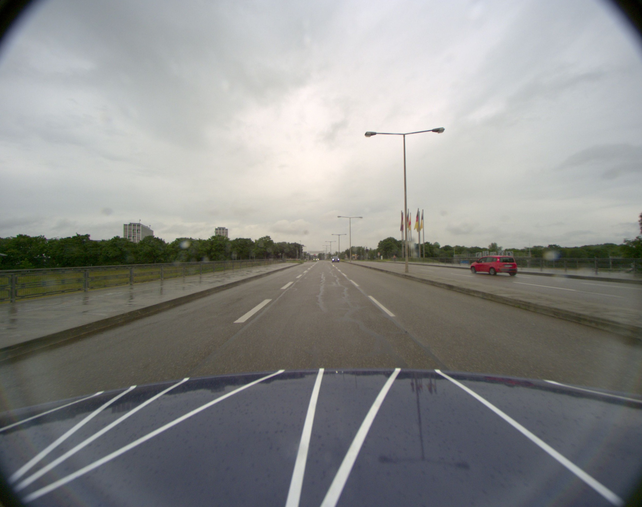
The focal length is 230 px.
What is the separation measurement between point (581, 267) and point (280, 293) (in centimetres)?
2542

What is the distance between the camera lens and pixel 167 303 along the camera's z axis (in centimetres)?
811

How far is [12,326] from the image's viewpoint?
5377 millimetres

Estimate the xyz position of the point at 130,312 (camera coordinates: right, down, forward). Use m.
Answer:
(-5.75, 1.70, 6.76)

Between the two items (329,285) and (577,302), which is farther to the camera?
(329,285)

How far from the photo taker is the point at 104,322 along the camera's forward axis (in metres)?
5.79

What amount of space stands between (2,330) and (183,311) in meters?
3.61

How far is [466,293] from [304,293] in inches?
253

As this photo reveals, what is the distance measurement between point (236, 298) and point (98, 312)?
4.25m

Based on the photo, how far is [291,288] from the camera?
1229 cm

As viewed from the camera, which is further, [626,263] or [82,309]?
[626,263]

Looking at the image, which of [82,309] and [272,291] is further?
[272,291]

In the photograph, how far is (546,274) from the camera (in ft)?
58.8

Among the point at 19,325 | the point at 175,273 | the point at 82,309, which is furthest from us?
the point at 175,273

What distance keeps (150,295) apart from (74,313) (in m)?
2.89

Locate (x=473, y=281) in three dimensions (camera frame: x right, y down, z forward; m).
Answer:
(9.18, 1.56, 13.70)

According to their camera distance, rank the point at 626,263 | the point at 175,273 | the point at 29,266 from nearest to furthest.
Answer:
1. the point at 175,273
2. the point at 626,263
3. the point at 29,266

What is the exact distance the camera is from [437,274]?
63.2ft

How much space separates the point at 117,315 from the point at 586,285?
21010 mm

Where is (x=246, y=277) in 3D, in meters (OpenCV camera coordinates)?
(-5.78, 1.64, 17.29)

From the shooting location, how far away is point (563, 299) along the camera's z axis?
25.8 feet

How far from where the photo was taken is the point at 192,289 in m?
11.3

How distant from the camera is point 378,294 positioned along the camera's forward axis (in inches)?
371
